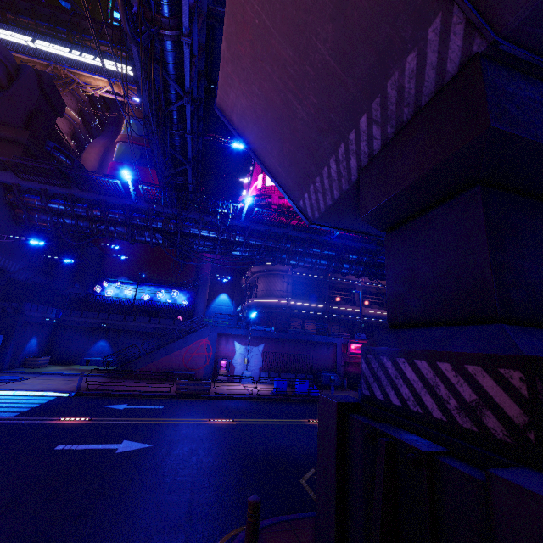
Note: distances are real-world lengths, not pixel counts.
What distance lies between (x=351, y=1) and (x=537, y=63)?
277 centimetres

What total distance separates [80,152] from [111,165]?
16.2 meters

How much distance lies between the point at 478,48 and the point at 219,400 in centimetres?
1894

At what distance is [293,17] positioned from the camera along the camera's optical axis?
5.09m

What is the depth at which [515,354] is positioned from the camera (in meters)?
2.65

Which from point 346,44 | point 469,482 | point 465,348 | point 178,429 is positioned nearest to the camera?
point 469,482

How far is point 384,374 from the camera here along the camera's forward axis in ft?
14.4

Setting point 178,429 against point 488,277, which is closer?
point 488,277

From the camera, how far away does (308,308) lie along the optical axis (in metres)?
33.2

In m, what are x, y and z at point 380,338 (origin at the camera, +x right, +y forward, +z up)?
(1.95, 4.86, -1.19)

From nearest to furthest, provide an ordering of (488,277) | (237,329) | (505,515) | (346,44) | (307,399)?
(505,515)
(488,277)
(346,44)
(307,399)
(237,329)

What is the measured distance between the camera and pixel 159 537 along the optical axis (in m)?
5.25

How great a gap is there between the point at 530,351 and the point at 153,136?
16.9 meters

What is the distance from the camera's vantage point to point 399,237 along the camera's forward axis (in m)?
5.10

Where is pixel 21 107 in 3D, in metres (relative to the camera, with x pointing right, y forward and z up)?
(-22.19, 24.11, 14.58)

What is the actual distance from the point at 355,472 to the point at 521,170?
193 inches

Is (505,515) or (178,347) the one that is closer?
(505,515)

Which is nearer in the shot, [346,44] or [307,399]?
[346,44]

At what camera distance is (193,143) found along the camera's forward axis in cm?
1712

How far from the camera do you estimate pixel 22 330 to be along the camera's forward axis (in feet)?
72.1

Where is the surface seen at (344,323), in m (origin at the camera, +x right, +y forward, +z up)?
(9.55, 35.34, -6.79)

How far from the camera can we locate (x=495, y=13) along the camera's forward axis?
3.23 metres

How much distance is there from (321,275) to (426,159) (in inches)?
1227
